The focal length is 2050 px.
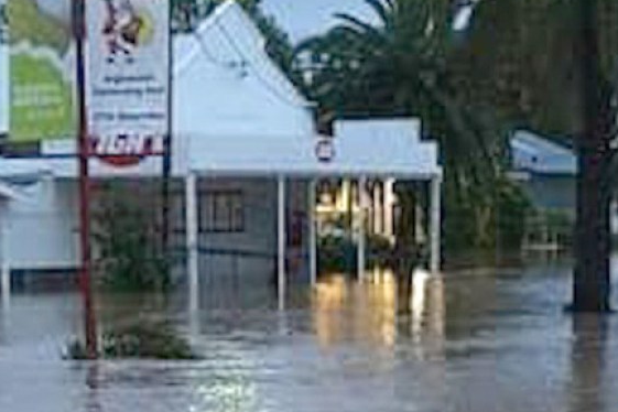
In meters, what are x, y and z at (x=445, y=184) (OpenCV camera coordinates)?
(3.76, -0.59, 56.35)

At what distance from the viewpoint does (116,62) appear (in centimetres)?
2368

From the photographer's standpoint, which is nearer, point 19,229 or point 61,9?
point 61,9

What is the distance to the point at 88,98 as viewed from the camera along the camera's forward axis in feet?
78.5

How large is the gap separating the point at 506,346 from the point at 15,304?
555 inches

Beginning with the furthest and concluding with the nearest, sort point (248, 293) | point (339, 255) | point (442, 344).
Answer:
point (339, 255), point (248, 293), point (442, 344)

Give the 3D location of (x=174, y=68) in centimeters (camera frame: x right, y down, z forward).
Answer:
(-339, -346, 5167)

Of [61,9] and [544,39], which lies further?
[544,39]

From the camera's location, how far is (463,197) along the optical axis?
59119mm

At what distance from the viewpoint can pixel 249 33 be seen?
54287 mm

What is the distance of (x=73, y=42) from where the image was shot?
917 inches

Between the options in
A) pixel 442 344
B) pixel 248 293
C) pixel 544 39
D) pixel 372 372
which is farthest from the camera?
pixel 248 293

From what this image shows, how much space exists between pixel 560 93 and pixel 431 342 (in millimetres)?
8785

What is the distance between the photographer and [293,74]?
63.0 metres

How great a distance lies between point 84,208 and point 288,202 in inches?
1166

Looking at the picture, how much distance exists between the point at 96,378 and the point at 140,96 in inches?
154

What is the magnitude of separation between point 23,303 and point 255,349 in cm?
1393

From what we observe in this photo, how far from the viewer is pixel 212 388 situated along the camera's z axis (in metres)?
20.4

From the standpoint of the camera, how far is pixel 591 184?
35.4 m

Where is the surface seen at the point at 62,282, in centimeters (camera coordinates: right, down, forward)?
(-565, 175, 4727)

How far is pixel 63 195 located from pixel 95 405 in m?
29.2

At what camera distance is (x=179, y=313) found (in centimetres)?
3387

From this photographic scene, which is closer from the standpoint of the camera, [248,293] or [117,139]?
[117,139]
